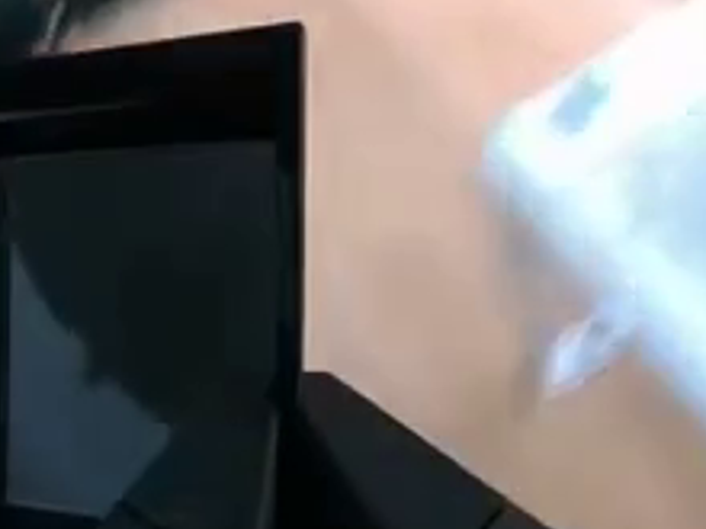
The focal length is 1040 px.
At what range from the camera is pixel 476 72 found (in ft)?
1.379

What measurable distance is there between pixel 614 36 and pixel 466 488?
364mm

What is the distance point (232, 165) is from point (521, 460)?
0.808ft

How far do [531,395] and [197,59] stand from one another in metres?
0.265

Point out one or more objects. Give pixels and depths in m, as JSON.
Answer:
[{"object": "square plate", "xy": [78, 309], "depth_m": 0.128}]

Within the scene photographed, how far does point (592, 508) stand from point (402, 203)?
0.128 metres

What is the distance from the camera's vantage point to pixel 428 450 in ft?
0.285

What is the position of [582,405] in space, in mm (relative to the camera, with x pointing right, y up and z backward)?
(72, -45, -352)

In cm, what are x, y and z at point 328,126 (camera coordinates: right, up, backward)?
(-1.1, 5.6, -42.2)

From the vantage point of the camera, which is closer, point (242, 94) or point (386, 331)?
point (242, 94)

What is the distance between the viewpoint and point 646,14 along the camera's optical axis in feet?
1.368

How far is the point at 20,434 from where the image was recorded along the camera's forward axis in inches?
5.11

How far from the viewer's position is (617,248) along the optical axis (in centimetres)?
22.3

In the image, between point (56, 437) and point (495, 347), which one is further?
point (495, 347)

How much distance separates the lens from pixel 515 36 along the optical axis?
42.5 centimetres

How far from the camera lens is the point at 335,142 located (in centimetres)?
41.8

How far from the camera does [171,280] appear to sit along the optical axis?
4.87 inches

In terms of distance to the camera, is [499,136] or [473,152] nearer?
[499,136]
